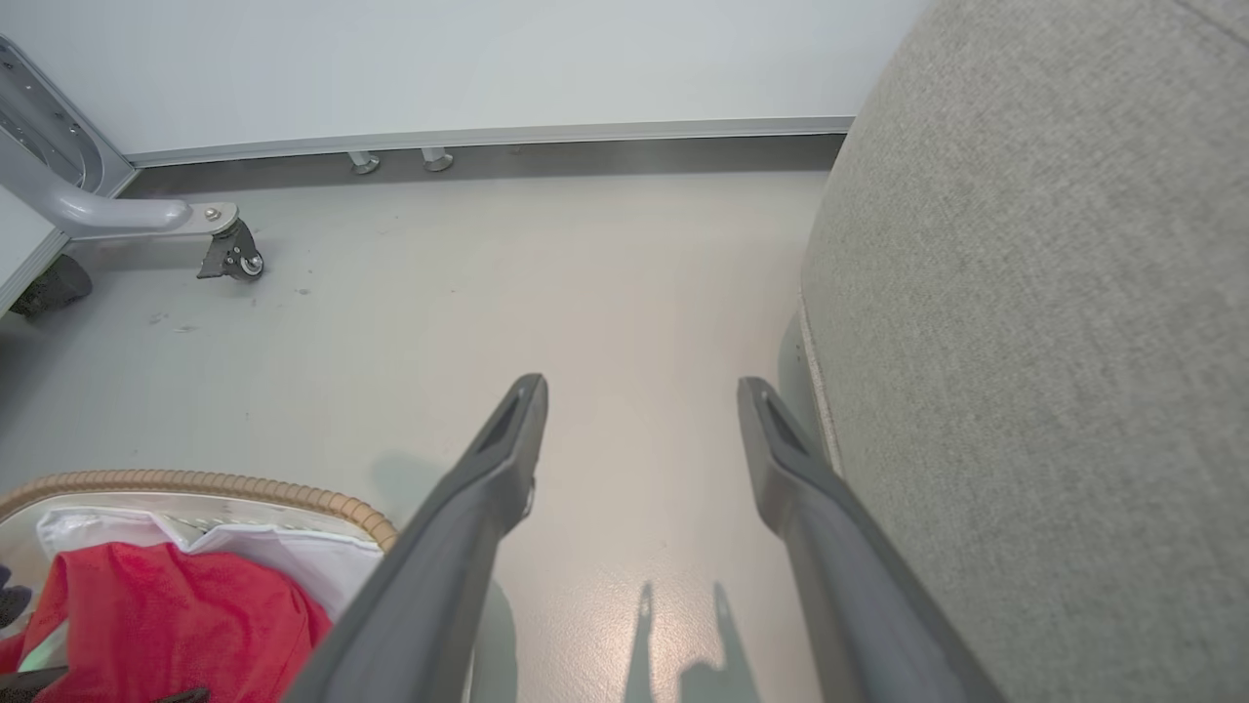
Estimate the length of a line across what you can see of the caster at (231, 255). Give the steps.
True size ≈ 5.8 cm
Edges: (230, 276), (234, 222)
Size in the image = √((234 - 230)² + (276 - 222)²) = 54 px
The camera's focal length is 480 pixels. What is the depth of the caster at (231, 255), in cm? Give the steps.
Distance = focal length × true size / size in the image = 480 × 5.8 / 54 = 51.6 cm
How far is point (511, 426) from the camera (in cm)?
8.9
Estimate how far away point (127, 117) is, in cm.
52.5
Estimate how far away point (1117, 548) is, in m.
0.10
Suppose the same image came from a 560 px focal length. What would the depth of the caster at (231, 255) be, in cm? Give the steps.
Distance = focal length × true size / size in the image = 560 × 5.8 / 54 = 60.1 cm
